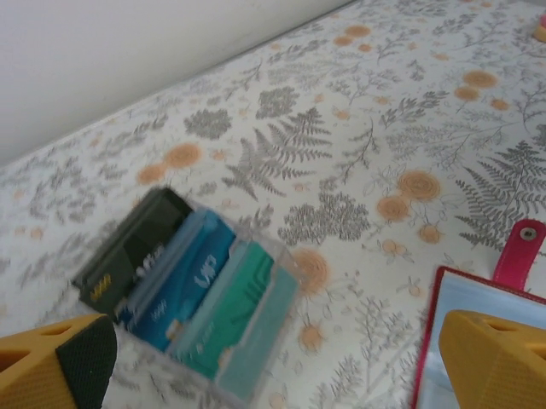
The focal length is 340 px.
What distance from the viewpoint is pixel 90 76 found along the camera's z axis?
447mm

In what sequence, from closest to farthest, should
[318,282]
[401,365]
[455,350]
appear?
[455,350]
[401,365]
[318,282]

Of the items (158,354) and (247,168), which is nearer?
(158,354)

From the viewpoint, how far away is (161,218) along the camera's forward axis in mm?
237

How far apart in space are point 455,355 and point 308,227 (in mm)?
222

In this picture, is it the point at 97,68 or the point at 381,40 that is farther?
the point at 381,40

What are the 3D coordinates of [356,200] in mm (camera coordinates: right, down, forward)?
(83, -4, 323)

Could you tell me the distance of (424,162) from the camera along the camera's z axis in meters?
0.347

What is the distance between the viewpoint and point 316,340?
245 millimetres

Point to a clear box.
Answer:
(192, 290)

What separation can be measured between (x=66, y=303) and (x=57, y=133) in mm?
273

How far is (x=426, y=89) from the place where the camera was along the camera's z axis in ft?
1.394

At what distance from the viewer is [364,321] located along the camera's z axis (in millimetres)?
251

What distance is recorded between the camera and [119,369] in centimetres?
24.2

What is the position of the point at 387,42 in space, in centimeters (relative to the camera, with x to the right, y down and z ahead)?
(18.0, -24.7, 50.6)

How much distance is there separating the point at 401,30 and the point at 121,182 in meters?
0.476

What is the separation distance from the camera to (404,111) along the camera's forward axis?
15.78 inches

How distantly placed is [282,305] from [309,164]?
163 millimetres
